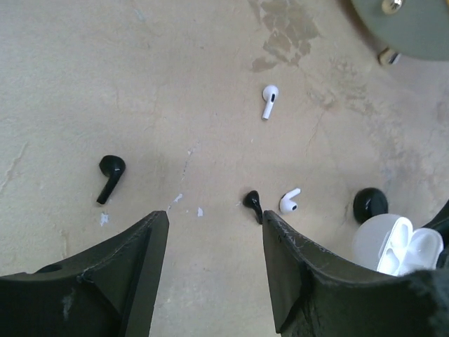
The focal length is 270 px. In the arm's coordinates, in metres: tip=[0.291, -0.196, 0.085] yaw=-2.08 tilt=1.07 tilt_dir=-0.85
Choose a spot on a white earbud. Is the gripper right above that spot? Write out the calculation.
White earbud: at (287, 206)
Going straight down, the gripper lands at: (168, 214)
Gap right in the image ≈ 0.110 m
Gap up in the image ≈ 0.008 m
Image right, in the arm's axes = (cos(yaw), sin(yaw)) = (cos(-2.08), sin(-2.08)) = (-0.487, -0.873)
Image up, in the arm's axes = (-sin(yaw), cos(yaw)) = (0.873, -0.487)
Move = gap right * image right + gap up * image up = 0.110 * (-0.487, -0.873) + 0.008 * (0.873, -0.487) = (-0.047, -0.100) m
Goal = tip + move = (0.291, -0.196) + (-0.047, -0.100) = (0.244, -0.296) m
Length of the move = sqrt((-0.047)^2 + (-0.100)^2) = 0.110 m
Lined up (within 0.02 m)? 0.110 >= 0.02, so no
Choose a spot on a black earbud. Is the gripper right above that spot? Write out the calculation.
Black earbud: at (251, 201)
Going straight down, the gripper lands at: (168, 214)
Gap right in the image ≈ 0.069 m
Gap up in the image ≈ 0.011 m
Image right, in the arm's axes = (cos(yaw), sin(yaw)) = (cos(-2.08), sin(-2.08)) = (-0.487, -0.873)
Image up, in the arm's axes = (-sin(yaw), cos(yaw)) = (0.873, -0.487)
Move = gap right * image right + gap up * image up = 0.069 * (-0.487, -0.873) + 0.011 * (0.873, -0.487) = (-0.024, -0.066) m
Goal = tip + move = (0.291, -0.196) + (-0.024, -0.066) = (0.267, -0.262) m
Length of the move = sqrt((-0.024)^2 + (-0.066)^2) = 0.070 m
Lined up (within 0.02 m)? 0.070 >= 0.02, so no
